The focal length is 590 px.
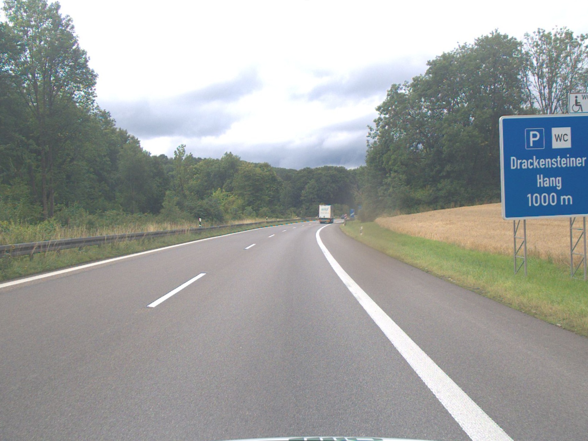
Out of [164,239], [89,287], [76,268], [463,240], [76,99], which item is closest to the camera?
[89,287]

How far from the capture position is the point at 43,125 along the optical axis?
5831 centimetres

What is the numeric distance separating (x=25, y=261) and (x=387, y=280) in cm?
954

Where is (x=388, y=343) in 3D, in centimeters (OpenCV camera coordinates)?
(120, 148, 750)

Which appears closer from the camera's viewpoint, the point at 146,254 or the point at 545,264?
the point at 545,264

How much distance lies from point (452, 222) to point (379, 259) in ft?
105

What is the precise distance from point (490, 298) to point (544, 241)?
19.5 metres

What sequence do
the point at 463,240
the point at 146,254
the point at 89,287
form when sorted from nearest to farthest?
the point at 89,287, the point at 146,254, the point at 463,240

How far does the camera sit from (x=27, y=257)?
1675cm

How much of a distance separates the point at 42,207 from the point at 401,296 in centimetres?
4757

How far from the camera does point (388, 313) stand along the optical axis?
32.1 ft

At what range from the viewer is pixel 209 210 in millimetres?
59479

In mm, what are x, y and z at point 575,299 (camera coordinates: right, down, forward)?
(4847, 1294, 10132)

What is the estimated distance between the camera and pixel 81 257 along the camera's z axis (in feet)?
62.8

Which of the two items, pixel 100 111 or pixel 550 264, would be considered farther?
pixel 100 111

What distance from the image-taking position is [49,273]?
15.6m

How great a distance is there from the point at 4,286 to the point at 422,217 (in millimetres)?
58496

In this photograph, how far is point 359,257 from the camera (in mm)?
23903

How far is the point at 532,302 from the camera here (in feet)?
35.4

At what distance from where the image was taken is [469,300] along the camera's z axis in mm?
11405

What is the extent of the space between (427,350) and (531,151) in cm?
1279

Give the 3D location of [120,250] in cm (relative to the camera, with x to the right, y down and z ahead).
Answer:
(-666, 111, 2295)

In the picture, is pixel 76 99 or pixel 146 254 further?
pixel 76 99
